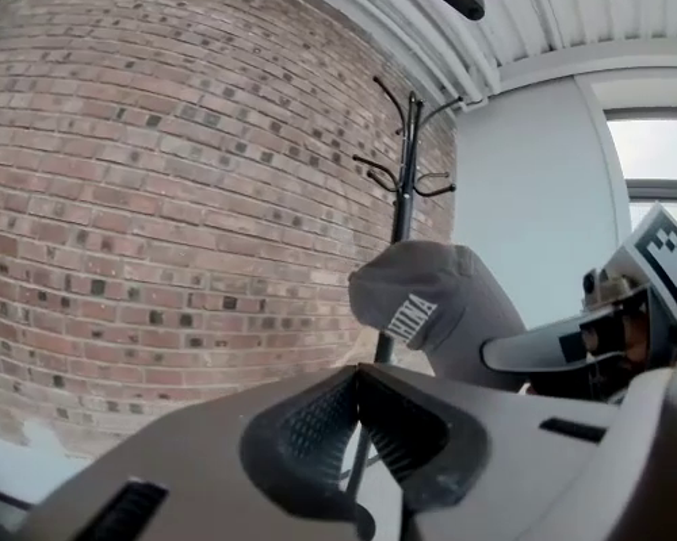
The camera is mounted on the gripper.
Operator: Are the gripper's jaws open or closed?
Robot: Closed, with the tips together.
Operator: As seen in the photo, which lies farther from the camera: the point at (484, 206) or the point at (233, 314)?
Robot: the point at (484, 206)
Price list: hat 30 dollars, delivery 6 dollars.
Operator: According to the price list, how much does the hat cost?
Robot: 30 dollars
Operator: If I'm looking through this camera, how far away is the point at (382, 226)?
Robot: 94.2 centimetres
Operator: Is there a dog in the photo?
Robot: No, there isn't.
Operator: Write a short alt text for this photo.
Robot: A wrist-camera view of a gripper in front of a grey cap, a black coat stand and a brick wall.
